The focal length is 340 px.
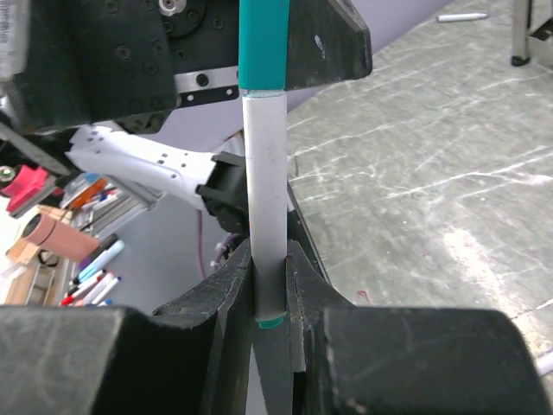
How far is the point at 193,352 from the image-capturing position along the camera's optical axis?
4.9 cm

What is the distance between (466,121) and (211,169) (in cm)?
34.5

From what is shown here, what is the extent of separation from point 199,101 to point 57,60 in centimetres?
7.5

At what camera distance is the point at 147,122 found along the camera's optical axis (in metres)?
0.276

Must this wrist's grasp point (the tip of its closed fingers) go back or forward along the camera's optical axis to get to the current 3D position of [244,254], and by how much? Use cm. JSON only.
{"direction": "back", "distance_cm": 2.8}

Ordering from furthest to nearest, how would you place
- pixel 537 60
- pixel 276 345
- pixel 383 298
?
1. pixel 537 60
2. pixel 276 345
3. pixel 383 298

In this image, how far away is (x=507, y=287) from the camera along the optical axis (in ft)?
1.078

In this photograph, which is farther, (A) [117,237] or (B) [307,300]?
(A) [117,237]

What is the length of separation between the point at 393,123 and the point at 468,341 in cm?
53.1

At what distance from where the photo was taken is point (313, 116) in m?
0.633

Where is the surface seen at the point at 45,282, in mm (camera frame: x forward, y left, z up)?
(1957, 1385, -446)

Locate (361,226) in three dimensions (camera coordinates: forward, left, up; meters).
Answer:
(0.452, -0.104, -0.027)

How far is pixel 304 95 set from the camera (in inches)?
26.98

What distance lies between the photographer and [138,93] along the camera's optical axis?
147 millimetres

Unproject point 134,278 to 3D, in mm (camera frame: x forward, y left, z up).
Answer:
(638, 281, -138)

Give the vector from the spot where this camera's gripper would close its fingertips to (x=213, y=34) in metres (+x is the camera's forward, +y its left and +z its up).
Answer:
(0.014, 0.028, 0.102)

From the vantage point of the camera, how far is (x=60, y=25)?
0.364ft

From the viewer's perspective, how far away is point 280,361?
40.0 cm

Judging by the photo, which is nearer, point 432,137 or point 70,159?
point 70,159

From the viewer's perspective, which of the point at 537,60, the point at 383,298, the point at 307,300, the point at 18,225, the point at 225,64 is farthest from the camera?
the point at 18,225

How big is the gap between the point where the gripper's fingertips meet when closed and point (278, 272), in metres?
0.030

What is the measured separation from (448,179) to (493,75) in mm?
182

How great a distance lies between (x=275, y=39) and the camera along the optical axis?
8.7 centimetres

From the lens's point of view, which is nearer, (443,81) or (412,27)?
(443,81)

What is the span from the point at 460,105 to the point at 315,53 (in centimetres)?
44.1

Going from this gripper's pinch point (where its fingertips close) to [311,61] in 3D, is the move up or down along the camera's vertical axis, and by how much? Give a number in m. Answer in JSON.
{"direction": "up", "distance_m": 0.070}

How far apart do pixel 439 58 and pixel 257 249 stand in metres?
0.565
